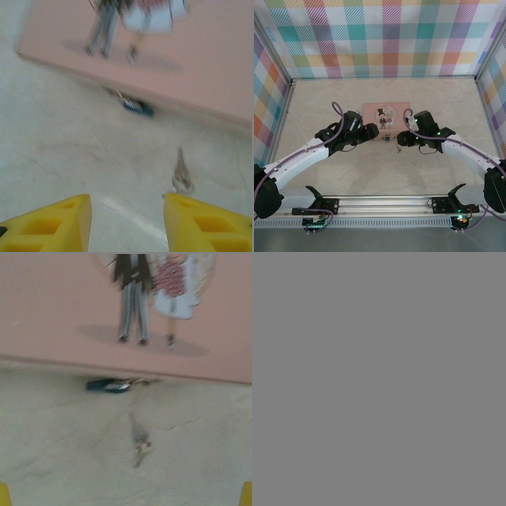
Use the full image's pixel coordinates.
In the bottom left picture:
Is the pink tin near [31, 283] or the small blue-teal padlock near [108, 384] the nearer one?
The pink tin
Find out if the point at [176, 311] is farther than 90 mm from the camera
Yes
The point at [90, 351] — depth, in millimeters?
172 mm
Please report the distance between the lens and the point at [112, 432]. (Unit: millimeters)
280 mm
How far from the camera would you say the point at [84, 345] is, in millimeters?
170 mm
which one is more distant the point at [52, 265] or the point at [30, 377]
The point at [30, 377]
Length of the straight line joining the pink tin near [31, 283] and the small blue-teal padlock near [108, 384], in millimeters?
99 mm
Tell me the distance from the viewpoint to the point at [148, 373]. (Unit: millimeters)
196 mm
